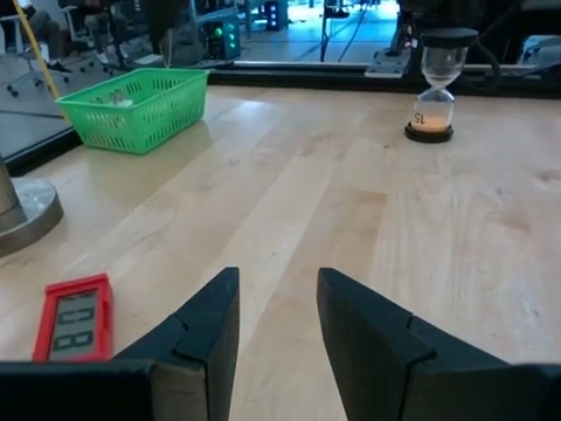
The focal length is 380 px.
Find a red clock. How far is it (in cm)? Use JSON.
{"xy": [73, 339], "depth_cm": 18.6}
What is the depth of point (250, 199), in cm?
31.1
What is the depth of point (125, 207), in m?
0.317
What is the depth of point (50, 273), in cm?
25.1
